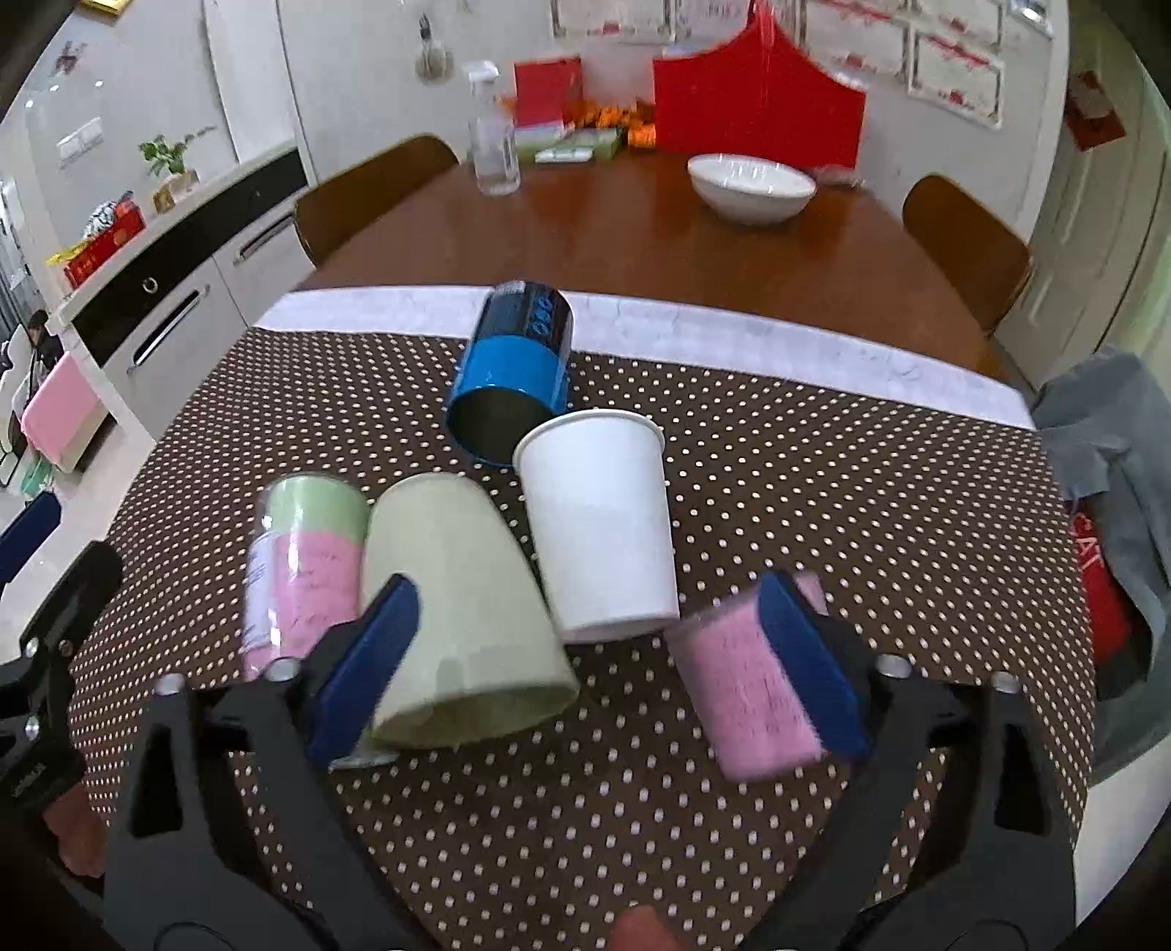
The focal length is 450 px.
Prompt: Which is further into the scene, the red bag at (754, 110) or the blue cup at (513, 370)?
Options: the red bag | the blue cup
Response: the red bag

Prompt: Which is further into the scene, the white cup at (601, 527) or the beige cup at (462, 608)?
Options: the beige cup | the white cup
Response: the white cup

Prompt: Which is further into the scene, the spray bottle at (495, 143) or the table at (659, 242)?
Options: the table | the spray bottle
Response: the spray bottle

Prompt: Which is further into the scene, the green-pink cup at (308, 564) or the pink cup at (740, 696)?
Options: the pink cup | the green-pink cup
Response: the green-pink cup

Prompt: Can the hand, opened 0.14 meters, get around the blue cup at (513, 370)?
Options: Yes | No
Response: Yes

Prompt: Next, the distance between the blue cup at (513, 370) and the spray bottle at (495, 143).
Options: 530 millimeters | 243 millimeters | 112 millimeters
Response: 530 millimeters

